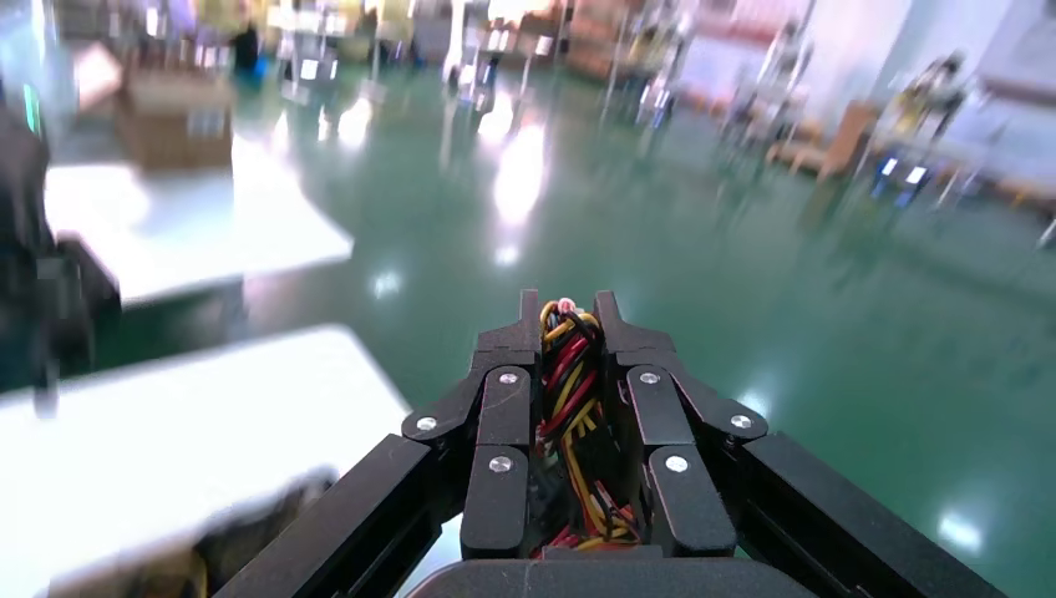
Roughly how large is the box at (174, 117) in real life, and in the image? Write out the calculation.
Real span ≈ 28.0 cm
Edges: (174, 71), (174, 168)
Span in the image = 168 − 71 = 97 px
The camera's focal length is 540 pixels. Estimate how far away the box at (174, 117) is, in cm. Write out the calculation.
Distance = focal length × real span ÷ span in the image = 540 × 28.0 ÷ 97 = 155.9 cm
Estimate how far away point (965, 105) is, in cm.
690.0
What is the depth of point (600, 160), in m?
5.123
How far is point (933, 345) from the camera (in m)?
3.098
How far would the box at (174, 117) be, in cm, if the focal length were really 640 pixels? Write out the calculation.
Distance = focal length × real span ÷ span in the image = 640 × 28.0 ÷ 97 = 184.7 cm
